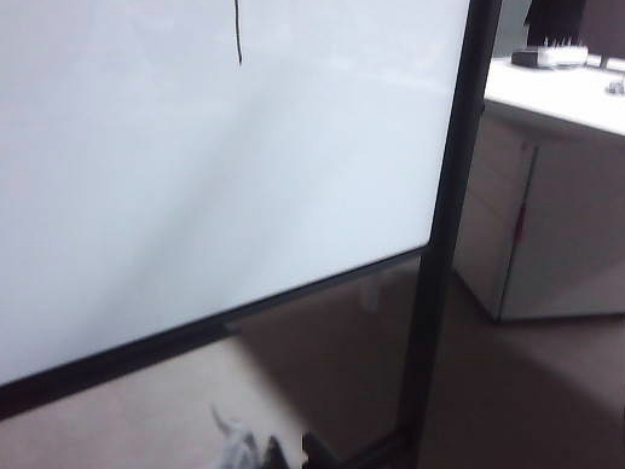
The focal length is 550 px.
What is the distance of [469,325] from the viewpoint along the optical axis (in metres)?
1.78

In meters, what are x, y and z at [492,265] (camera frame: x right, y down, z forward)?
(0.576, 0.099, 1.760)

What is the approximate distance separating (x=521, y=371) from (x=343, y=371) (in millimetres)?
511

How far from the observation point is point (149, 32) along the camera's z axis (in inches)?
16.19

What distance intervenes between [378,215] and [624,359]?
4.509 ft

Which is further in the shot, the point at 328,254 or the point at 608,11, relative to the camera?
the point at 608,11

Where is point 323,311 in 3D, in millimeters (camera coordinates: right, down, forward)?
(36, 258, 1834)

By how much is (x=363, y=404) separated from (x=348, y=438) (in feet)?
0.41

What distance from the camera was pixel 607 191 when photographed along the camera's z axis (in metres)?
1.60

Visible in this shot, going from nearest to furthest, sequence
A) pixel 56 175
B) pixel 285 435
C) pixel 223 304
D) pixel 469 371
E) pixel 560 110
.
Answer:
pixel 56 175 → pixel 223 304 → pixel 560 110 → pixel 285 435 → pixel 469 371

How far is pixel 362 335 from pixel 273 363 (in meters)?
0.30

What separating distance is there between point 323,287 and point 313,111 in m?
0.21

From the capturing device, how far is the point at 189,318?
533 mm

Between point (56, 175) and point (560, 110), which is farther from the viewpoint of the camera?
point (560, 110)

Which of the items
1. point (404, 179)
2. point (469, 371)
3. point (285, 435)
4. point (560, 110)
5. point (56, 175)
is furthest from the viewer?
point (469, 371)

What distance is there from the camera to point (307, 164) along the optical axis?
1.813 feet

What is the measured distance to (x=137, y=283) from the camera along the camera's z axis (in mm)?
485

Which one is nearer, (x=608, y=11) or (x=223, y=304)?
(x=223, y=304)

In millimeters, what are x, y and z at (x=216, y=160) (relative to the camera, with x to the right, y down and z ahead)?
(-85, -66, 487)

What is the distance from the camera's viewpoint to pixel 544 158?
153.5cm

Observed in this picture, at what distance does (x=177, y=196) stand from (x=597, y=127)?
0.87m

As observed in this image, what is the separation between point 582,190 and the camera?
159.0 cm

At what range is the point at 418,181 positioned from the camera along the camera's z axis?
0.67 meters
